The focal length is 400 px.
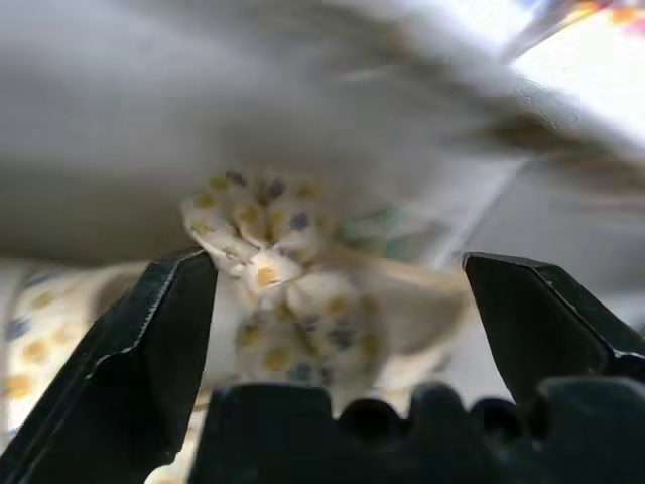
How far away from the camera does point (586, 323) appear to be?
6.5cm

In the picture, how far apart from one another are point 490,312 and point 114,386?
3.07 inches

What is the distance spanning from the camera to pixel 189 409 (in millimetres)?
77

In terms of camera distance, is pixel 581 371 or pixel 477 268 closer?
pixel 581 371

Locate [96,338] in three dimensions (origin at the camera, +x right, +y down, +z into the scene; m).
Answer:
(-0.035, 0.015, 0.062)

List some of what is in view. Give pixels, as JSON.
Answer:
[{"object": "bowed shoe", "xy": [266, 258]}]

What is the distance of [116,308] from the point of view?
0.227ft

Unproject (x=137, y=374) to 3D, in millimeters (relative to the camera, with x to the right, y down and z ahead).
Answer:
(-28, 21, 62)

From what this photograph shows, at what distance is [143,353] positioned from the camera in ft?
0.202

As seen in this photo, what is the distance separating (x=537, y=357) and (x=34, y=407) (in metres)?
0.083

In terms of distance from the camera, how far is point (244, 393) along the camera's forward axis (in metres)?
0.055

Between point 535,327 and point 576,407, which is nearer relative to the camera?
point 576,407

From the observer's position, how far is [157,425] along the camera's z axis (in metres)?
0.066

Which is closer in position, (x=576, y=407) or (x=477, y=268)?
(x=576, y=407)

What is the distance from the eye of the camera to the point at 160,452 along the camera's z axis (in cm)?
6.8

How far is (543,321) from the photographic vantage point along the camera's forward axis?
0.073m

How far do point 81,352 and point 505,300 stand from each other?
81 millimetres
